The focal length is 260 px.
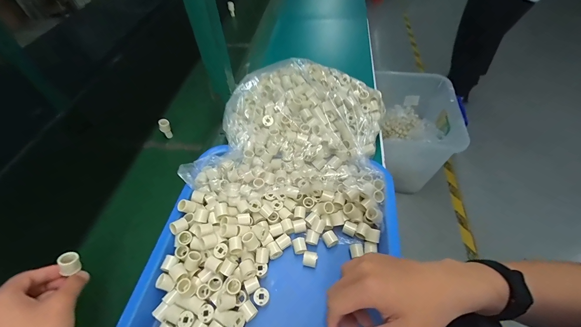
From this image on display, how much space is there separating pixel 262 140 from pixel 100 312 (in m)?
0.36

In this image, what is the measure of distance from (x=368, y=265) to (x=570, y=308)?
0.26 meters

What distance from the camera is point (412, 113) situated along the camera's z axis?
4.567 feet

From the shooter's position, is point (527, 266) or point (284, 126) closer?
point (527, 266)

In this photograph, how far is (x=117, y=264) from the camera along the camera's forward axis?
42.6cm

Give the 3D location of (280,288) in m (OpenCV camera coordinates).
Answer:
(-0.014, 0.174, 0.357)

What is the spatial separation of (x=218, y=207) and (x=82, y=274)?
17.6 centimetres

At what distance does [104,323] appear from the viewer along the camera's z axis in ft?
1.24

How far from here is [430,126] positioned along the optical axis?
1.15 metres

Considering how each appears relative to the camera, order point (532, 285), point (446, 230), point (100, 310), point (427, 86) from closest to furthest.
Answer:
point (532, 285) → point (100, 310) → point (427, 86) → point (446, 230)

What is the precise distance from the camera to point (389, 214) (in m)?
0.39

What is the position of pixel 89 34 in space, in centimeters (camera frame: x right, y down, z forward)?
(-108.1, -69.1, 138.3)

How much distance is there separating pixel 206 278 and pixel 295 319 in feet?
0.43

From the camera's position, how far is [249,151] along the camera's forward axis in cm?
45.5

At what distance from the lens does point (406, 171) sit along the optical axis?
1.14 m

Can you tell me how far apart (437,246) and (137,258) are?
208.1 centimetres

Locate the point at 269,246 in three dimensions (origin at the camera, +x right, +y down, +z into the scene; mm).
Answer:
(-31, 123, 380)

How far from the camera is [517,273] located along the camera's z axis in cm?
27.4

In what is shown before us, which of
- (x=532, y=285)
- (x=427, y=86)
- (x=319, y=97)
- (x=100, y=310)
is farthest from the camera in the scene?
(x=427, y=86)

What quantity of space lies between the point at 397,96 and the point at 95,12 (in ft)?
5.37

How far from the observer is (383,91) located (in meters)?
1.42

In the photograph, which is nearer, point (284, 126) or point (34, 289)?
point (34, 289)

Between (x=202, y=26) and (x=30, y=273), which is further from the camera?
(x=202, y=26)
